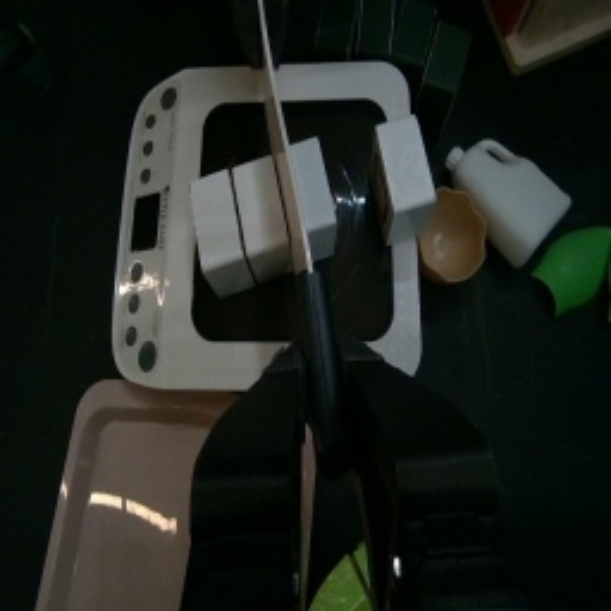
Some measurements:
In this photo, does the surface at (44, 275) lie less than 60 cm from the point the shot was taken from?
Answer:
yes
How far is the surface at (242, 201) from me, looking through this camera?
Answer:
About 17.9 cm from the camera.
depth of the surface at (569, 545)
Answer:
Approximately 20.2 cm.
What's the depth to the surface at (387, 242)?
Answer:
20.3 cm.
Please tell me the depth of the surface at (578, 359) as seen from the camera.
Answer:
22.1 cm, roughly.
